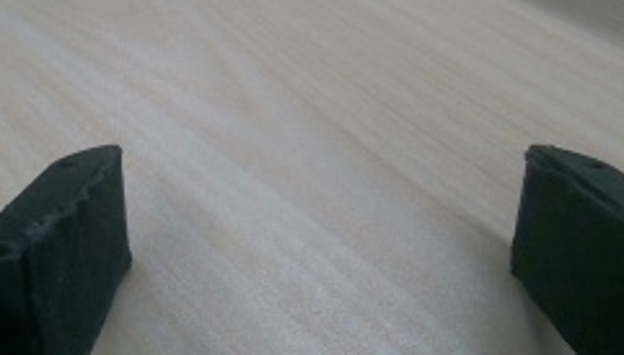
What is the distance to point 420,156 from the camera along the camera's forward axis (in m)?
0.12

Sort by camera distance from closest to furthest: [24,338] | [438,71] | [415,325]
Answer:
[24,338]
[415,325]
[438,71]

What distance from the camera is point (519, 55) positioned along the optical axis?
14.1 centimetres

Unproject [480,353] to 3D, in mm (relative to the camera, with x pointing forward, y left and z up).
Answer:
(99, -28, -29)

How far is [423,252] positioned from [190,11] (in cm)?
8.7

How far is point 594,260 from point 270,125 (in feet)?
0.23

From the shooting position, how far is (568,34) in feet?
0.48

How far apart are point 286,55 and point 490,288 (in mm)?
70

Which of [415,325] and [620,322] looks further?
[415,325]

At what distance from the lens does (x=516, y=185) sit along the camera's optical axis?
0.12m

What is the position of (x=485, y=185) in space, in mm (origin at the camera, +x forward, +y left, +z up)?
(118, -35, -1)

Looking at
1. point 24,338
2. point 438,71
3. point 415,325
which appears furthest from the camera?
point 438,71

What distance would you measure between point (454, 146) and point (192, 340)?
0.221 feet

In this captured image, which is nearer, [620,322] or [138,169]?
[620,322]

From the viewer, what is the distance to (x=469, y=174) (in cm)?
12.0

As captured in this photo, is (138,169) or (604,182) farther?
(138,169)

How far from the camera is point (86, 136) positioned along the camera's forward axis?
0.12 meters

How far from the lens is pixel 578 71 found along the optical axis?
0.455 ft

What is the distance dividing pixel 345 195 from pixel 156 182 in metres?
0.04

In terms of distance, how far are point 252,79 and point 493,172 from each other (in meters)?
0.06

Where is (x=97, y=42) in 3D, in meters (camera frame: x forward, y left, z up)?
(0.137, 0.055, 0.034)

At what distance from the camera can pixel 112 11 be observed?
14.4 cm

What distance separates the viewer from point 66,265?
6.7 cm
